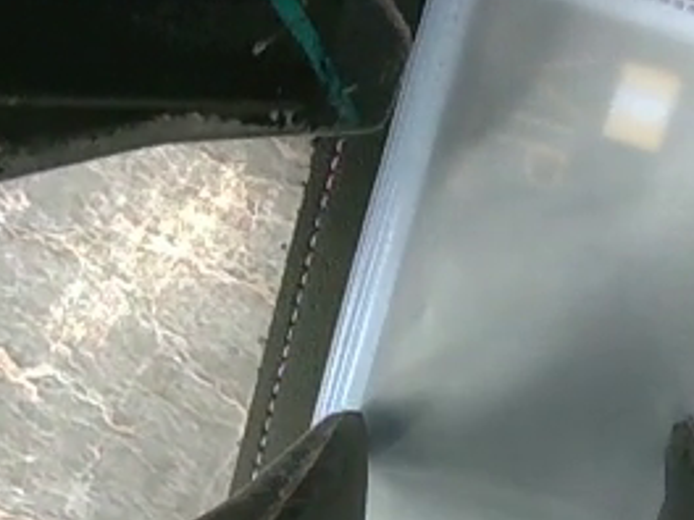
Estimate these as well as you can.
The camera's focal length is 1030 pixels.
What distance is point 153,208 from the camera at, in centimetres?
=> Looks like 16.9 centimetres.
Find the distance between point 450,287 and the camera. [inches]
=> 6.0 inches or so.
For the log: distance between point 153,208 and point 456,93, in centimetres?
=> 5.2 centimetres or so.
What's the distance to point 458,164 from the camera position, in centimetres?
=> 15.1 centimetres.
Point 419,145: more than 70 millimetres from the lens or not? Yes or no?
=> Yes.
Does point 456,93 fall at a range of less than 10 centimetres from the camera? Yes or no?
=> No.
